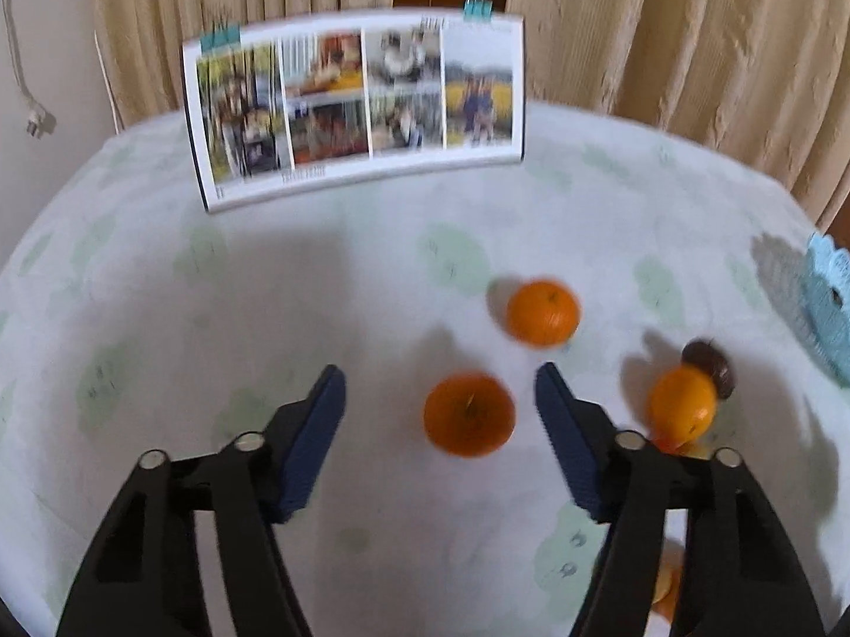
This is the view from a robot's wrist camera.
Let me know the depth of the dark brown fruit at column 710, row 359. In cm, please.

about 15.6 centimetres

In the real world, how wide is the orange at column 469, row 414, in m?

about 0.039 metres

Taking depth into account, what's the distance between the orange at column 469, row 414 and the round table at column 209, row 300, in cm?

about 17.5 centimetres

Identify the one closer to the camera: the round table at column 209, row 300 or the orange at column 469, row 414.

the orange

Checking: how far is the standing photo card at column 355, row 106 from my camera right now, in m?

about 0.260 metres

